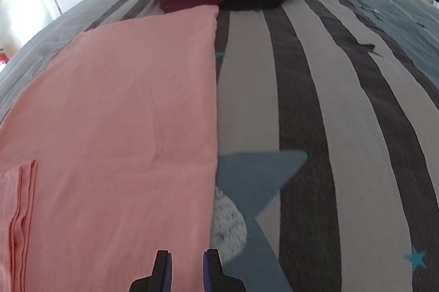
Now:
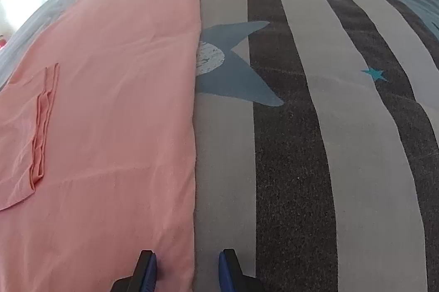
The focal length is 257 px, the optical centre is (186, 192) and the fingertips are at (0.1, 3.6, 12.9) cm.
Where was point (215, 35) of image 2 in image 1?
[236, 177]
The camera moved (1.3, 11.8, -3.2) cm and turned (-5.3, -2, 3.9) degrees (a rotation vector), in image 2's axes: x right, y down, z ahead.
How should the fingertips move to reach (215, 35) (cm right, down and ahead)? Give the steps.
Same point in image 1: (236, 177)
Lens distortion: too large to triangulate
Estimated depth ≈ 20.9 cm
Right of the camera ≈ 2.7 cm
Down from the camera ≈ -14.9 cm
Offset = (right, down, depth) - fingertips = (2.7, -14.9, 20.9) - (0.1, 3.6, 12.9) = (2.6, -18.5, 8.0) cm
Between the fingers? no
